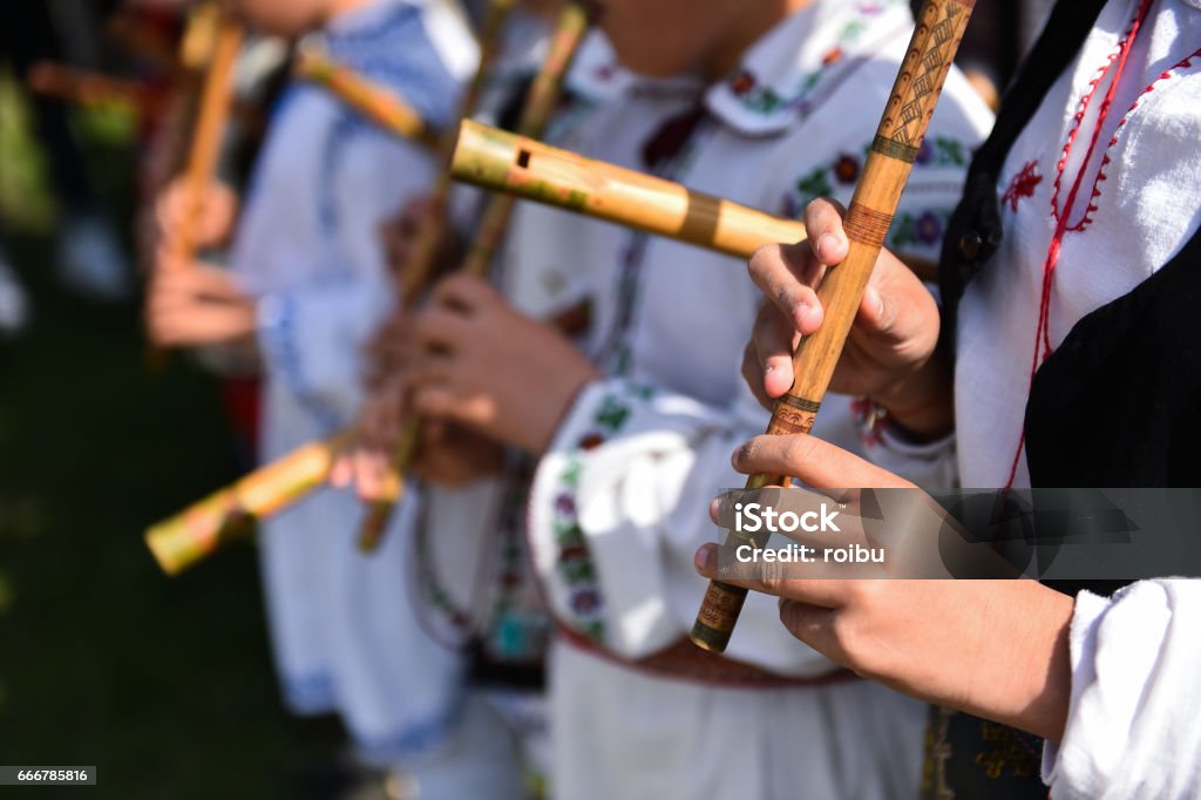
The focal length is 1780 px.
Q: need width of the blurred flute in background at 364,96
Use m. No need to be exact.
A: about 0.02 meters
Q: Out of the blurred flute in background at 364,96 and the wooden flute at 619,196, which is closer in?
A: the wooden flute
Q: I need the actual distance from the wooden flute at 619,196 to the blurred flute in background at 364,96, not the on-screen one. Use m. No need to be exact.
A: about 0.44 meters
